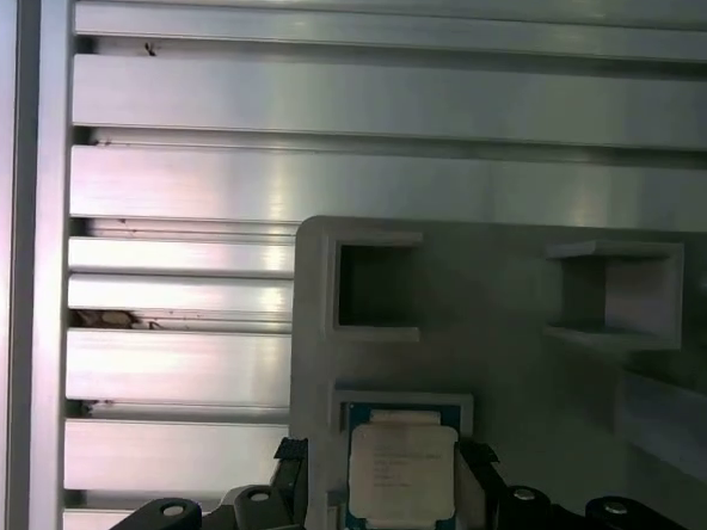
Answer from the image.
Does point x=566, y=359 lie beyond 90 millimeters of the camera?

yes

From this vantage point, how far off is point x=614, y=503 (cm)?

10.1

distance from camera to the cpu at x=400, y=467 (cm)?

18.5

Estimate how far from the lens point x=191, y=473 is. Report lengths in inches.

8.1

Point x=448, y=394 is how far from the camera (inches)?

7.5

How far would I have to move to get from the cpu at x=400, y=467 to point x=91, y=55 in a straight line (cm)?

21.8

